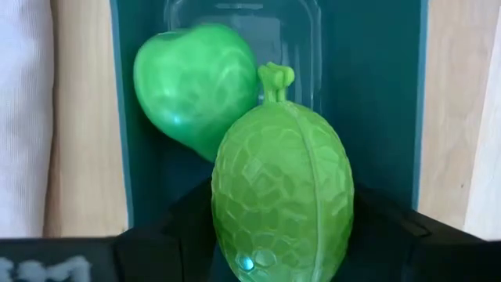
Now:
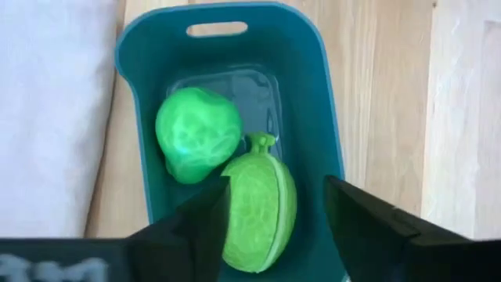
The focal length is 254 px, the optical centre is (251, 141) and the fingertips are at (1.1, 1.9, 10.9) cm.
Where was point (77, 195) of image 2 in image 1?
[24, 190]
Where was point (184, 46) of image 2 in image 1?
out of view
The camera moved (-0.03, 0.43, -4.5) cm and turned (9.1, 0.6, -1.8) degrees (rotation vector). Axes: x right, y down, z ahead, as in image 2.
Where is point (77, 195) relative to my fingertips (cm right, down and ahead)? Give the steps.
In image 1: (24, 190)
Lens distortion: small
Corrected for the turn = (24, 190) rotated by (-9.1, -0.6, 1.8) degrees = (7, 226)
Parallax in x = 7 - 77 = -70 px
Pixels from centre = 7 - 251 = -244 px
Depth = (focal length · move right - pixels from centre · move ahead) / parallax = (254 · (-0.03) - (-244) · (-4.5)) / (-70) = (-7.62 - 1098) / (-70) = -1105.62 / (-70) = 15.8 cm
Right of the camera = (x - centre x) · depth / focal length = (77 - 251) · 15.8 / 254 = -10.8 cm
Down from the camera = (y - centre y) · depth / focal length = (195 - 141) · 15.8 / 254 = 3.4 cm
From the fingertips = (right, down, depth) - fingertips = (-10.8, 3.4, 15.8) - (1.1, 1.9, 10.9) = (-11.9, 1.5, 4.9) cm
Would closing now pinch that exact spot? no
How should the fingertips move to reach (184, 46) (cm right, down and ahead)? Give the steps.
In image 1: out of view, so can't triangulate
Estimated depth ≈ 14.7 cm
Right of the camera = (x - centre x) · depth / focal length = (184 - 251) · 14.7 / 254 = -3.9 cm
Down from the camera = (y - centre y) · depth / focal length = (46 - 141) · 14.7 / 254 = -5.5 cm
From the fingertips = (right, down, depth) - fingertips = (-3.9, -5.5, 14.7) - (1.1, 1.9, 10.9) = (-5.0, -7.4, 3.8) cm
Would closing now pinch that exact spot? no
